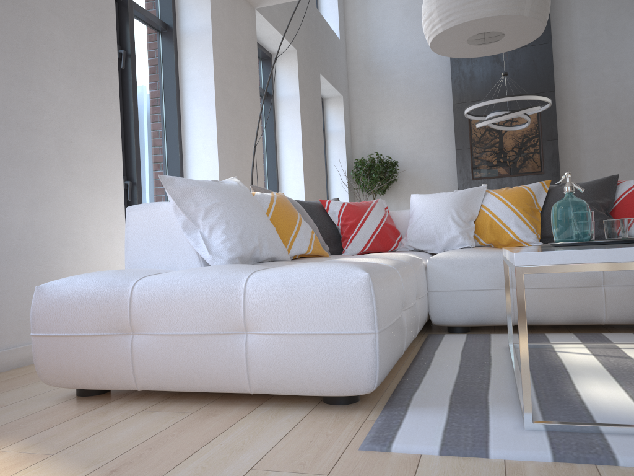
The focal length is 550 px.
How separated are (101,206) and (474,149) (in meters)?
6.64

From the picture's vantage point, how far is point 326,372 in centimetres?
161

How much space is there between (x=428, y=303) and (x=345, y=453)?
5.46 feet

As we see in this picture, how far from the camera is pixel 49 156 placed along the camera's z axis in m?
2.86

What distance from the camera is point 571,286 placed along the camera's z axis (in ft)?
8.67

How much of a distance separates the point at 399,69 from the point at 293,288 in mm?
8338

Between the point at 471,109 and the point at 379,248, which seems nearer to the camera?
the point at 379,248

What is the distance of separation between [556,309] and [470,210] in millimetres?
976

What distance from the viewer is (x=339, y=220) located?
360cm

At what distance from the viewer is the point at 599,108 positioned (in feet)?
27.5

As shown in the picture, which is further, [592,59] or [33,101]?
[592,59]

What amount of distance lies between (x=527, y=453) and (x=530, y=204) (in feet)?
7.81

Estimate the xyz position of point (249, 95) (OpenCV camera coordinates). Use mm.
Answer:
(-662, -1400, 5412)

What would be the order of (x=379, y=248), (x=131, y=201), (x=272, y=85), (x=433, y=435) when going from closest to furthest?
(x=433, y=435) → (x=379, y=248) → (x=131, y=201) → (x=272, y=85)

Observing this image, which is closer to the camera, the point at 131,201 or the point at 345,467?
the point at 345,467

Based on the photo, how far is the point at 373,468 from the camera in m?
1.19

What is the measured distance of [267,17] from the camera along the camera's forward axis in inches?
236

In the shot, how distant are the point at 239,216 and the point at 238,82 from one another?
319cm

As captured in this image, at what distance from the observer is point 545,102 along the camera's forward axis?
831 cm

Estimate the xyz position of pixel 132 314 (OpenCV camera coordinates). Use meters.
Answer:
(-0.61, 0.25, 1.81)

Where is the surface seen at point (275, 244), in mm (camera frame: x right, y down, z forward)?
(-186, 29, 2485)

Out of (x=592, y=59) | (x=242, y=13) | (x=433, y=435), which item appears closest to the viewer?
(x=433, y=435)

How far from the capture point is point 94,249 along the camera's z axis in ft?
10.3
